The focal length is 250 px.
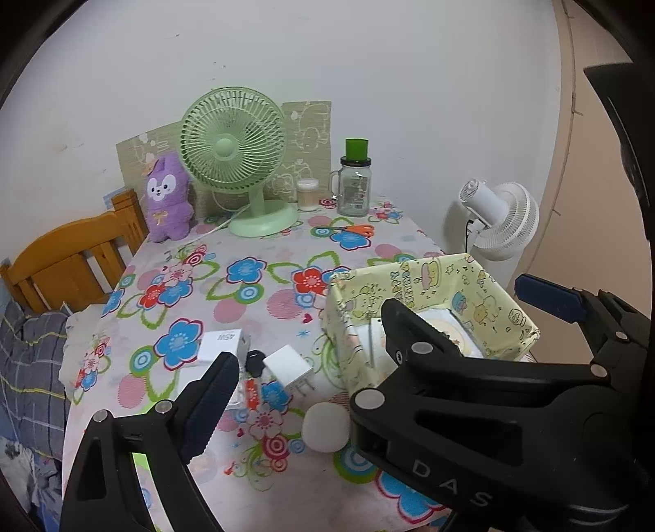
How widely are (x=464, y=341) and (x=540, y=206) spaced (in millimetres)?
1121

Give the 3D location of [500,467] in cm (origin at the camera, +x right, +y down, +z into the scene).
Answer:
(3.7, 3.9, 3.4)

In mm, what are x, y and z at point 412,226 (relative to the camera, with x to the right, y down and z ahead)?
(194, -140, 560)

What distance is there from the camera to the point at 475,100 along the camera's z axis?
0.56 meters

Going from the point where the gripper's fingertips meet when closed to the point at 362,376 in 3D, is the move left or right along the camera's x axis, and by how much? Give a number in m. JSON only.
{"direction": "right", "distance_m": 0.026}

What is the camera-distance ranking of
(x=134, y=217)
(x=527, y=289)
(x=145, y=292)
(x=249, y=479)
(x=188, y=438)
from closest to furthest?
(x=188, y=438) → (x=527, y=289) → (x=249, y=479) → (x=145, y=292) → (x=134, y=217)

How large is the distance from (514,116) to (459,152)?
345 mm

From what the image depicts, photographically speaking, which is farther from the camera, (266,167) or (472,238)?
(472,238)

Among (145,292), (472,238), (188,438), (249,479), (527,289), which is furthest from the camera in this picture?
(472,238)

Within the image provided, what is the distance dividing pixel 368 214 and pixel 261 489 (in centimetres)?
59.2

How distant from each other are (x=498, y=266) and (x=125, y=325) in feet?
4.81

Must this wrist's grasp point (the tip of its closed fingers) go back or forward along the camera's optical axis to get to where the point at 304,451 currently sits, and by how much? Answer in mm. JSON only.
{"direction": "forward", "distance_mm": 79}

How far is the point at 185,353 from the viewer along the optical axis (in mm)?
294

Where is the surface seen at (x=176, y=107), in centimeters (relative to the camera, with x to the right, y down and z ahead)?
(-37.9, -44.0, 41.5)

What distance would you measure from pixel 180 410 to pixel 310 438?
0.18m

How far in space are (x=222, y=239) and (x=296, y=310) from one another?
0.29 m

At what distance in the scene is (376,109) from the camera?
0.55m

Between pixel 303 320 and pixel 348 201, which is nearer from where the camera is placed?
pixel 303 320

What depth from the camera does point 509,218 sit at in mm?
612

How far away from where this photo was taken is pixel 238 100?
313 millimetres

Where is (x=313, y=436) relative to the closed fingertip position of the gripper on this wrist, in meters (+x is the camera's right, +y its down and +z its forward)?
(-0.016, 0.112, 0.083)

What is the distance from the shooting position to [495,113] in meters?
0.59

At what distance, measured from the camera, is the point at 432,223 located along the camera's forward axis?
0.84 m

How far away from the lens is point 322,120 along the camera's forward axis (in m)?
0.55

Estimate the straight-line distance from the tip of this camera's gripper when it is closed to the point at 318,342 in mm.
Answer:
191

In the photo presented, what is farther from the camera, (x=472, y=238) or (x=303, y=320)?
(x=472, y=238)

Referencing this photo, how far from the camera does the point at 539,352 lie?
98.3 cm
